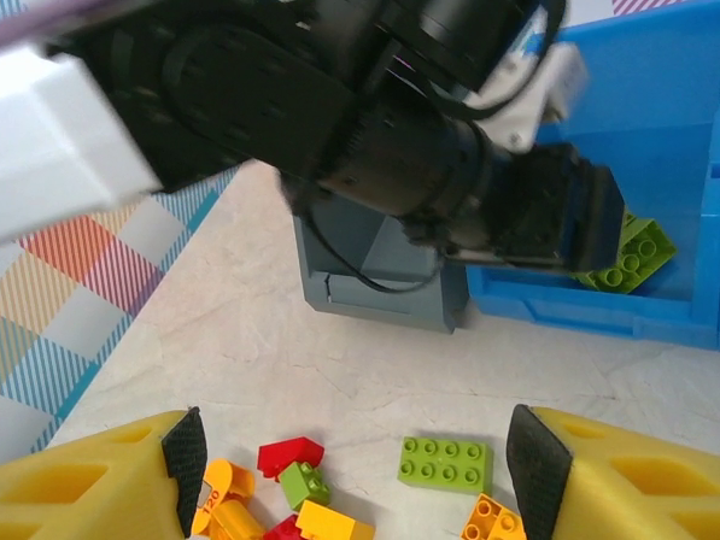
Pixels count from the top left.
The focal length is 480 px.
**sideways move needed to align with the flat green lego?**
2.7 inches right

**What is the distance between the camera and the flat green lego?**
Approximately 13.1 inches

